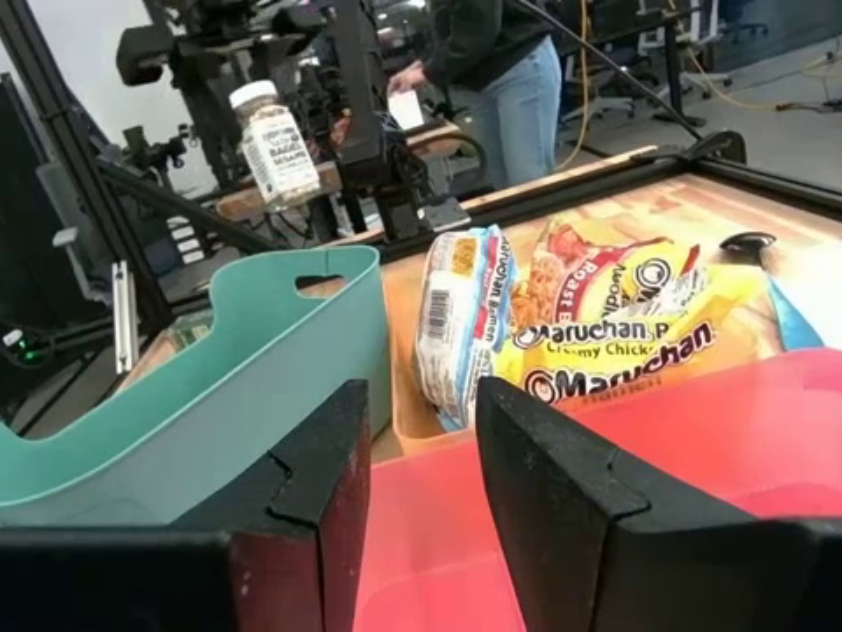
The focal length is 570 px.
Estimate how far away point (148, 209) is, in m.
0.776
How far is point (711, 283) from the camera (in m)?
0.267
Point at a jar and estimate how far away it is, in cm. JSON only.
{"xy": [274, 150], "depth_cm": 50.4}
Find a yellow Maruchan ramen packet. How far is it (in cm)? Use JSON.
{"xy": [672, 339], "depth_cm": 26.2}
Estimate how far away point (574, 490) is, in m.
0.066
